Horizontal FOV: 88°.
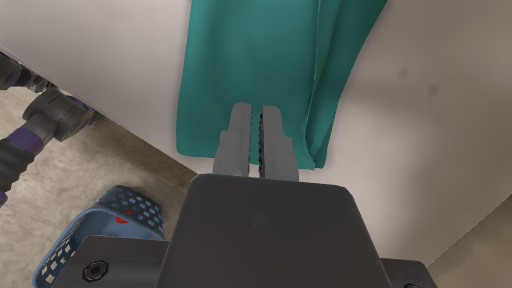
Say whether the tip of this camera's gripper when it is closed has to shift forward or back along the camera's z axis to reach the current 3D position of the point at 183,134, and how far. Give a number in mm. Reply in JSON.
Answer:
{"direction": "forward", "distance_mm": 70}

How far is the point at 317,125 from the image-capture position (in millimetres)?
267

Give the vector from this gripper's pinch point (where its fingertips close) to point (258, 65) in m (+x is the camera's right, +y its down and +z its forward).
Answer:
(0.002, -0.052, 0.068)

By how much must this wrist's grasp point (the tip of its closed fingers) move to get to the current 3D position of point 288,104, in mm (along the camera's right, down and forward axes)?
(31, -20, 86)

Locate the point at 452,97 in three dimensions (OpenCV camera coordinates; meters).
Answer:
(0.212, -0.050, 0.289)

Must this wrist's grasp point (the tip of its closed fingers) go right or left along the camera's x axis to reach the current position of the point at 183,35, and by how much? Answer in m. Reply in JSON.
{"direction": "left", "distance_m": 0.059}

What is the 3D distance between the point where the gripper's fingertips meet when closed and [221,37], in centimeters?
9.1

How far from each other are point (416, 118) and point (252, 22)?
20.4 cm

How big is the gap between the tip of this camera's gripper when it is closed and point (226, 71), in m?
0.083

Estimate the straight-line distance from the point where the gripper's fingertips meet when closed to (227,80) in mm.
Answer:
82

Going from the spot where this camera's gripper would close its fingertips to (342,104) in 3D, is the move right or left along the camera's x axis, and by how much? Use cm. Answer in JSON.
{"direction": "right", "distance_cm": 8.7}

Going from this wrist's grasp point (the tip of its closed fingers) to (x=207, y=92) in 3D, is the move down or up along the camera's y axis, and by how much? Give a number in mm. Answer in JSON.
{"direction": "up", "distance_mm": 27}

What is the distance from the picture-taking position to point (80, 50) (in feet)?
0.694

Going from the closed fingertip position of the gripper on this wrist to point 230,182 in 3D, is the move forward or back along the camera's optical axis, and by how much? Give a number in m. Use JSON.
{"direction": "back", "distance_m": 0.119}

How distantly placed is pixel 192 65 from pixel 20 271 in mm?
1598

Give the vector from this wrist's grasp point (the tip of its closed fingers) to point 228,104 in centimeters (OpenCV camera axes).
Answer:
(-2.5, -1.9, 7.5)

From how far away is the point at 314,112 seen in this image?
10.37 inches

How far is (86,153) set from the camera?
1.087m

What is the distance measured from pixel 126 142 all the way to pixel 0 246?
75.0cm

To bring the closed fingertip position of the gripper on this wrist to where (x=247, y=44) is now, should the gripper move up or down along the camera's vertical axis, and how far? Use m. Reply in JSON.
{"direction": "up", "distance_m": 0.067}
